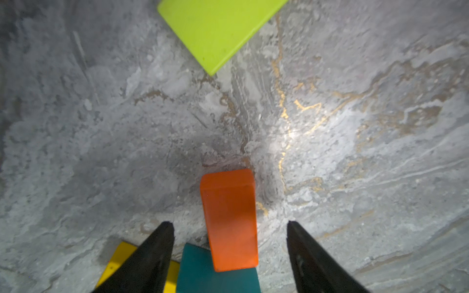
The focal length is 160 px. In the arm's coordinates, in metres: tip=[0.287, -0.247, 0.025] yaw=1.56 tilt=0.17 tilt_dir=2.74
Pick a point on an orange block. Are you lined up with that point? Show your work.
Orange block: at (228, 202)
Spot straight below the gripper: (231, 231)
Error right in the image: about -0.001 m
Error up in the image: about 0.021 m
Image right, in the arm's axes = (cos(yaw), sin(yaw)) = (cos(1.56), sin(1.56)) = (0.011, 1.000)
Image up, in the arm's axes = (-sin(yaw), cos(yaw)) = (-1.000, 0.011)
Move = error right * image right + error up * image up = -0.001 * (0.011, 1.000) + 0.021 * (-1.000, 0.011) = (-0.021, -0.001) m
Goal = tip + move = (0.287, -0.247) + (-0.021, -0.001) = (0.266, -0.248) m
Distance to move = sqrt((-0.021)^2 + (-0.001)^2) = 0.021 m
Lined up (within 0.02 m)? 0.021 >= 0.02, so no
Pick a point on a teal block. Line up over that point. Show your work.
Teal block: at (197, 274)
Spot straight below the gripper: (231, 231)
Error right in the image: about -0.021 m
Error up in the image: about -0.029 m
Image right, in the arm's axes = (cos(yaw), sin(yaw)) = (cos(1.56), sin(1.56)) = (0.011, 1.000)
Image up, in the arm's axes = (-sin(yaw), cos(yaw)) = (-1.000, 0.011)
Move = error right * image right + error up * image up = -0.021 * (0.011, 1.000) + (-0.029) * (-1.000, 0.011) = (0.029, -0.021) m
Goal = tip + move = (0.287, -0.247) + (0.029, -0.021) = (0.316, -0.268) m
Distance to move = sqrt(0.029^2 + (-0.021)^2) = 0.036 m
Lined up to begin with (within 0.02 m)? 0.036 >= 0.02, so no
